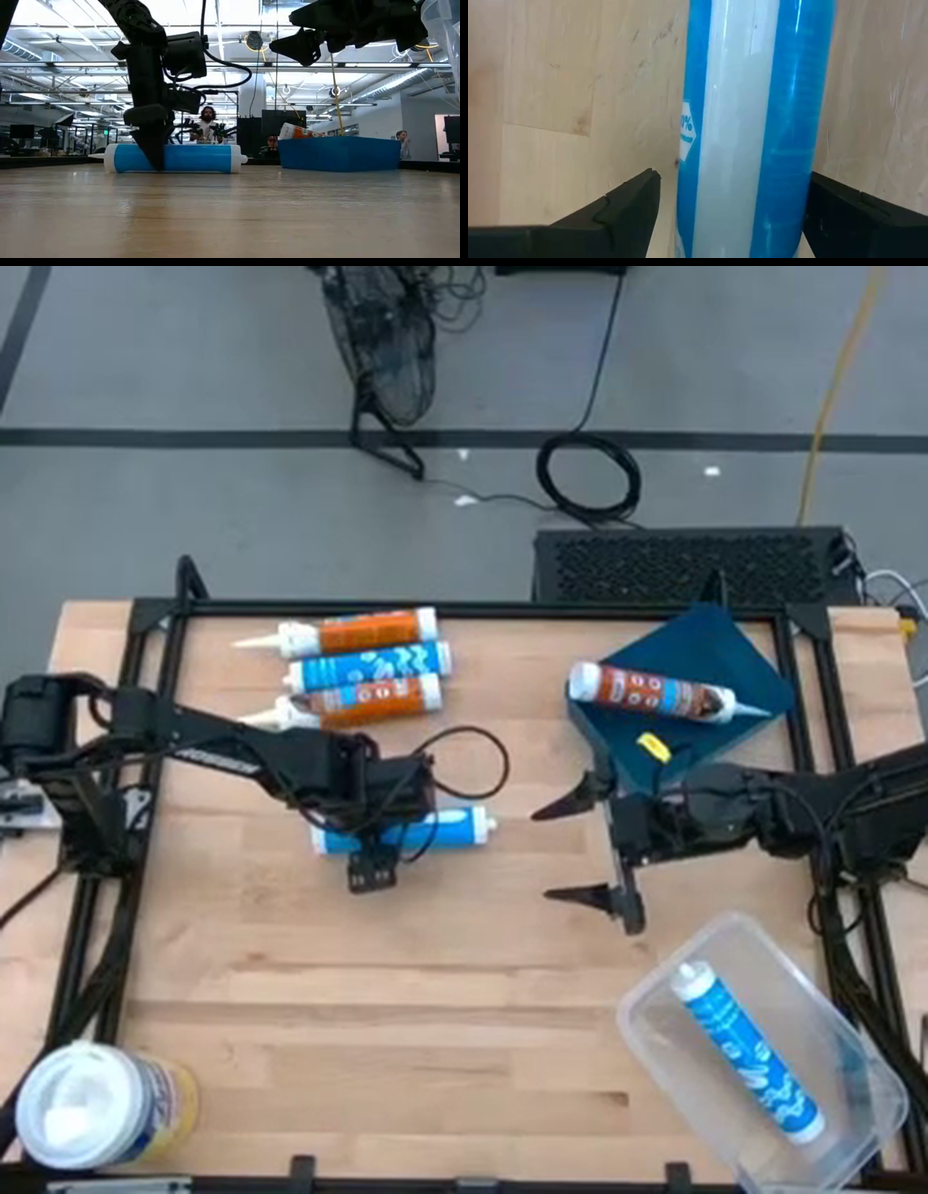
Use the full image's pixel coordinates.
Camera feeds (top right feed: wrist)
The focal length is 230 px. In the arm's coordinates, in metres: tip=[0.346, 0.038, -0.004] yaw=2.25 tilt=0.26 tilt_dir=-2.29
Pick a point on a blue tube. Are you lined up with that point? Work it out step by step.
Blue tube: pixel (755, 129)
Spot straight below the gripper: (721, 171)
Gap right in the image: about 0.009 m
Gap up in the image: about 0.024 m
Image right, in the arm's axes = (cos(yaw), sin(yaw)) = (cos(2.25), sin(2.25)) = (-0.628, 0.778)
Image up, in the arm's axes = (-sin(yaw), cos(yaw)) = (-0.778, -0.628)
Move = gap right * image right + gap up * image up = 0.009 * (-0.628, 0.778) + 0.024 * (-0.778, -0.628) = (-0.024, -0.008) m
Goal = tip + move = (0.346, 0.038) + (-0.024, -0.008) = (0.322, 0.030) m
Length of the move = sqrt((-0.024)^2 + (-0.008)^2) = 0.025 m
Lined up (within 0.02 m)? 0.025 >= 0.02, so no
